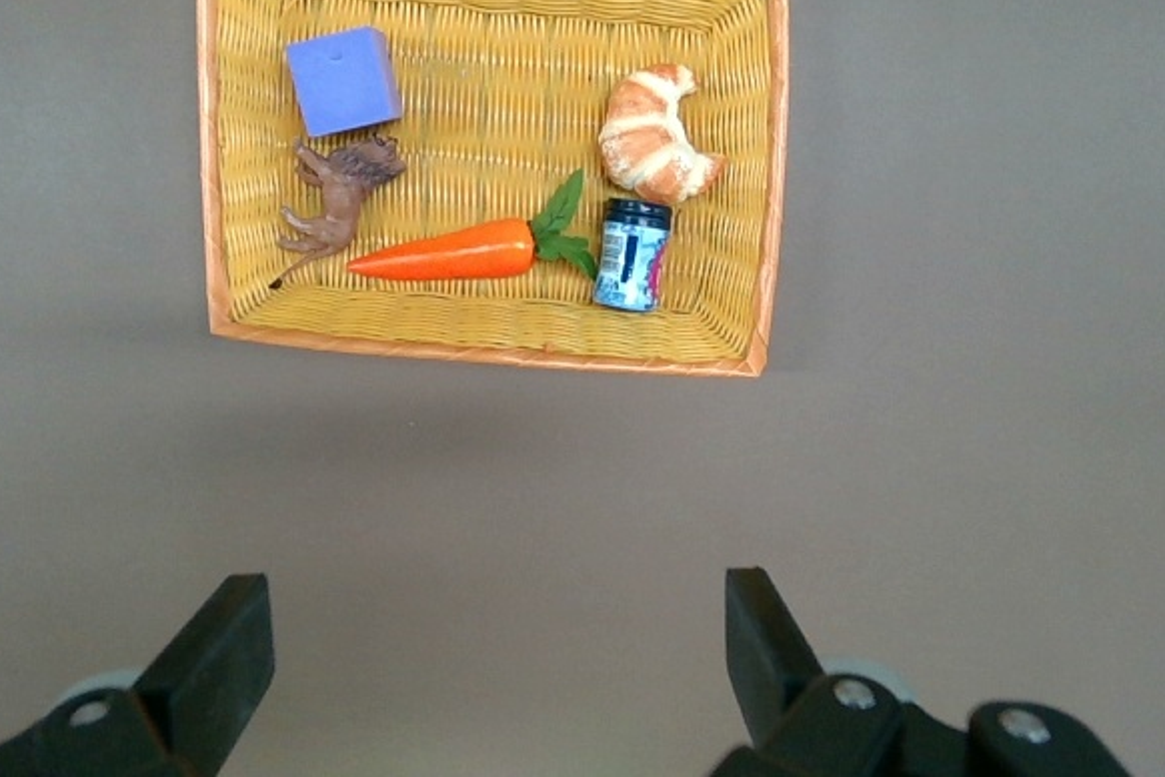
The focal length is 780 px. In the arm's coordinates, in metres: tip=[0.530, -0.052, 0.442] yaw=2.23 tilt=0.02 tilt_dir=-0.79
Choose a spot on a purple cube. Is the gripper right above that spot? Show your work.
Purple cube: at (341, 71)
Going straight down, the gripper lands at: (546, 312)
Error right in the picture ≈ -0.134 m
Error up in the picture ≈ 0.172 m
Picture right, in the arm's axes = (cos(yaw), sin(yaw)) = (cos(2.23), sin(2.23)) = (-0.612, 0.790)
Picture up, in the arm's axes = (-sin(yaw), cos(yaw)) = (-0.790, -0.612)
Move = error right * picture right + error up * picture up = -0.134 * (-0.612, 0.790) + 0.172 * (-0.790, -0.612) = (-0.054, -0.211) m
Target = tip + move = (0.530, -0.052) + (-0.054, -0.211) = (0.476, -0.263) m
Length of the move = sqrt((-0.054)^2 + (-0.211)^2) = 0.218 m
Lined up (within 0.02 m)? 0.218 >= 0.02, so no
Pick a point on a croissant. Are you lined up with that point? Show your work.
Croissant: at (653, 161)
Going straight down, the gripper lands at: (546, 312)
Error right in the picture ≈ 0.079 m
Error up in the picture ≈ 0.110 m
Picture right, in the arm's axes = (cos(yaw), sin(yaw)) = (cos(2.23), sin(2.23)) = (-0.612, 0.790)
Picture up, in the arm's axes = (-sin(yaw), cos(yaw)) = (-0.790, -0.612)
Move = error right * picture right + error up * picture up = 0.079 * (-0.612, 0.790) + 0.110 * (-0.790, -0.612) = (-0.135, -0.005) m
Target = tip + move = (0.530, -0.052) + (-0.135, -0.005) = (0.395, -0.057) m
Length of the move = sqrt((-0.135)^2 + (-0.005)^2) = 0.135 m
Lined up (within 0.02 m)? 0.135 >= 0.02, so no
